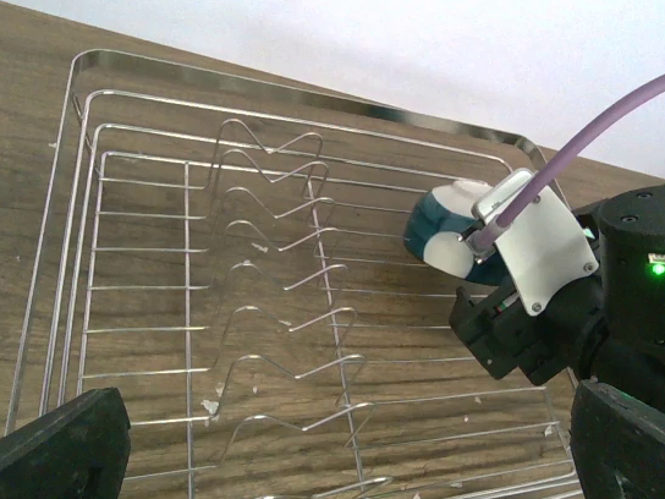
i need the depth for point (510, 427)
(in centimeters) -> Its depth is about 41.5 cm.
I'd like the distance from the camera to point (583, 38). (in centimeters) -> Point (583, 38) sits about 53.6 cm away.
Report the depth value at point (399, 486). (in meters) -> It's roughly 0.352 m from the lens.
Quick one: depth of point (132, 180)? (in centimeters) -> Close to 40.1 cm.
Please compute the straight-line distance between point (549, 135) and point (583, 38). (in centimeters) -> It's about 16.3 cm.
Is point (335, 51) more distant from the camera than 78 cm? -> No.
